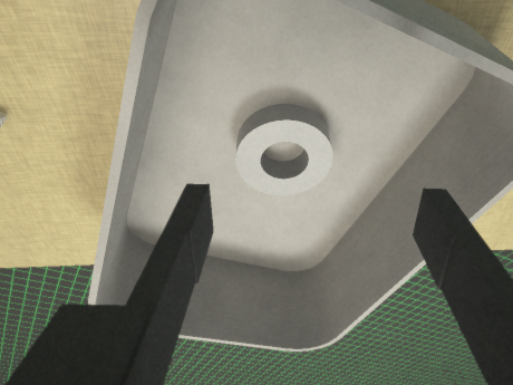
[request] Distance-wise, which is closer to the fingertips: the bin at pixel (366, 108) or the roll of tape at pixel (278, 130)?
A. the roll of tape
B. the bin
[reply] A. the roll of tape
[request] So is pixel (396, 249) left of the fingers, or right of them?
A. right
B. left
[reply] A. right
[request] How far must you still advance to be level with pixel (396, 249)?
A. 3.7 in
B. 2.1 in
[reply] A. 3.7 in
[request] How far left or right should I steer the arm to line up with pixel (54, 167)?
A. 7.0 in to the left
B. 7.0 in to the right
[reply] A. 7.0 in to the left
